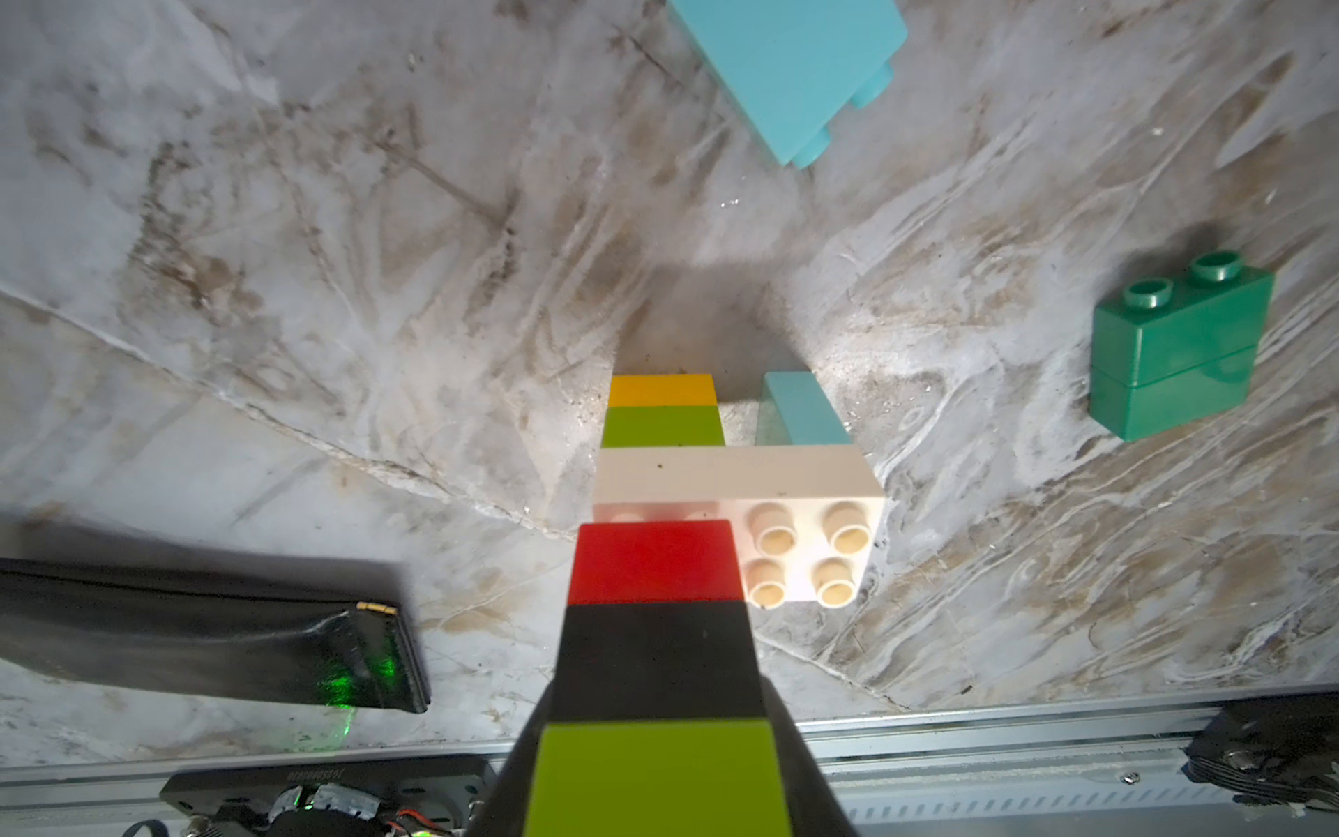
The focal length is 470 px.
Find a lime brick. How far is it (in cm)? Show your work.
Position in the image: (593, 771)
Endpoints: (534, 777), (780, 777)
Apparent size = 780 - 534 = 246 px
Physical size ~ 3.1 cm
Distance from the camera = focal length * physical size / apparent size = 470 * 3.1 / 246 = 5.9 cm
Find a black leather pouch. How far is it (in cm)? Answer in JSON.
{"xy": [178, 632], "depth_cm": 18.3}
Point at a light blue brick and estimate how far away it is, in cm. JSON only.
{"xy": [797, 56], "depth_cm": 9.8}
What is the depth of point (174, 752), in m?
0.277
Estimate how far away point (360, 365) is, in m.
0.151
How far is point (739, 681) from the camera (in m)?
0.068
